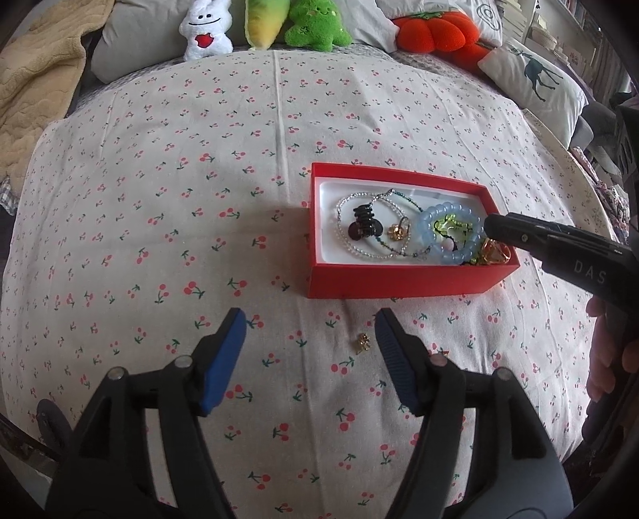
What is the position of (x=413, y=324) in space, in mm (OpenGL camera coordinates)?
(83, -58, -178)

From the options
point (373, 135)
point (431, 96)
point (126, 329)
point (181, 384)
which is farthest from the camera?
point (431, 96)

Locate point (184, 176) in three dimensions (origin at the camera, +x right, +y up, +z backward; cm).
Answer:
(-13.3, 8.0, -23.0)

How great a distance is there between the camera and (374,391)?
154 millimetres

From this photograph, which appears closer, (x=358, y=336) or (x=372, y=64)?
(x=358, y=336)

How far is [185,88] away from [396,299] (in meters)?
0.40

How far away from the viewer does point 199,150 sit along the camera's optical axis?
24.6 centimetres

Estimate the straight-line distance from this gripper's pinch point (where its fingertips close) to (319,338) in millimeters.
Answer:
50

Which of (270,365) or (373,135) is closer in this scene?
(270,365)

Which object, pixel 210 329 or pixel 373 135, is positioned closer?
pixel 210 329

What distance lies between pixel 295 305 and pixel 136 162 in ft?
0.86

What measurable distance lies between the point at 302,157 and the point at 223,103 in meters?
0.16

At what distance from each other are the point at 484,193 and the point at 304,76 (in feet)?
0.99

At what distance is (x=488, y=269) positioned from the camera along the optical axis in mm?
151

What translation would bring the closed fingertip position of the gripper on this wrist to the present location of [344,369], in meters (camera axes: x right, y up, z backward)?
(0.026, -0.050, -0.032)

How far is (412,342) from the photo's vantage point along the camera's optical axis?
0.278ft

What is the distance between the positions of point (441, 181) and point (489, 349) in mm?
162

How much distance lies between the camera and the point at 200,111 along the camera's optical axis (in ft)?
0.92

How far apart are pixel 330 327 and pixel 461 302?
12.4 centimetres

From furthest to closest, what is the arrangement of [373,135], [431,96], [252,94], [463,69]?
[463,69]
[431,96]
[252,94]
[373,135]

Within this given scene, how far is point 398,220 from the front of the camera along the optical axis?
18.8 cm

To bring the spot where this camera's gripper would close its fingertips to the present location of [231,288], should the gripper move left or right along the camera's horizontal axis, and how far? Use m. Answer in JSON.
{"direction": "left", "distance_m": 0.058}

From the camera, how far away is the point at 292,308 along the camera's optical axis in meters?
0.18

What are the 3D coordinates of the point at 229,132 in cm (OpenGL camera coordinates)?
(-9.7, 14.4, -26.4)

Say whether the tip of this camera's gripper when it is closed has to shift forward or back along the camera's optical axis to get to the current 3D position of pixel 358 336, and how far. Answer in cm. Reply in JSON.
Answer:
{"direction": "forward", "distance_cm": 4.4}

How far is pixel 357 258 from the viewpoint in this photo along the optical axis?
16.9cm

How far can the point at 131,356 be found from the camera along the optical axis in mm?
144
